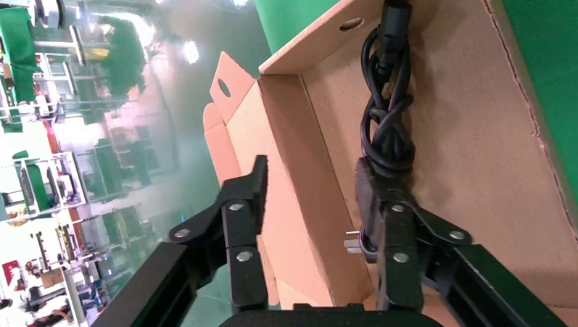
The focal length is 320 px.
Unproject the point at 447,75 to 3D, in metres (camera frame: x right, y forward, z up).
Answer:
(0.106, 0.208, 0.059)

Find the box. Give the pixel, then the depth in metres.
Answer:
(463,166), 0.216 metres

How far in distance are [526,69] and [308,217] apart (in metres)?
0.191

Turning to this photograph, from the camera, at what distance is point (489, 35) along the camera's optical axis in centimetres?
18.6

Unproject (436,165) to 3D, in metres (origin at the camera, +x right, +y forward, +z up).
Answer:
(0.108, 0.230, -0.002)

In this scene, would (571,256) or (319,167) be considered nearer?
(571,256)

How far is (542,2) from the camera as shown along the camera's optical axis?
6.73 inches

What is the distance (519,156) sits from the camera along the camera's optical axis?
191 mm

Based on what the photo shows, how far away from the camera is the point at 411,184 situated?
0.806 feet

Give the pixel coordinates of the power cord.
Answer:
[387,123]

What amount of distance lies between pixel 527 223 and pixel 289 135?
189mm

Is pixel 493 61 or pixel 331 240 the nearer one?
pixel 493 61

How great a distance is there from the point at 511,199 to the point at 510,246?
3.3cm

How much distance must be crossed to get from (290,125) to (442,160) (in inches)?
5.17

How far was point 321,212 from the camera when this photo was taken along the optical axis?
291mm

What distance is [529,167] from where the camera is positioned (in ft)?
0.620

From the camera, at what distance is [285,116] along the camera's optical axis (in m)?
0.289

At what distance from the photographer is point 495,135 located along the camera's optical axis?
19.8 cm
